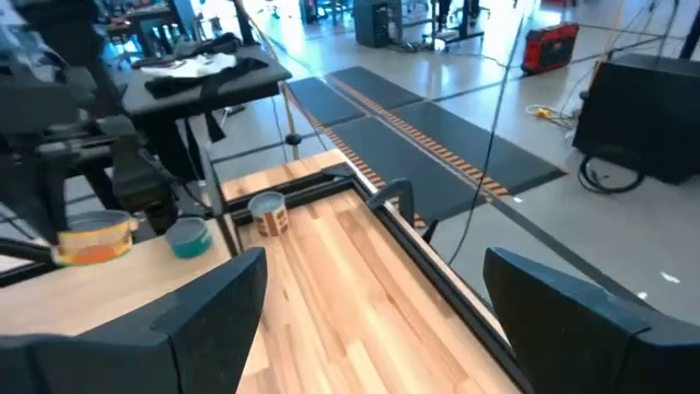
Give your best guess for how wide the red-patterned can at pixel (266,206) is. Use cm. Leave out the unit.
6.0
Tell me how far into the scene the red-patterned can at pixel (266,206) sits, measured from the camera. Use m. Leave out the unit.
0.647
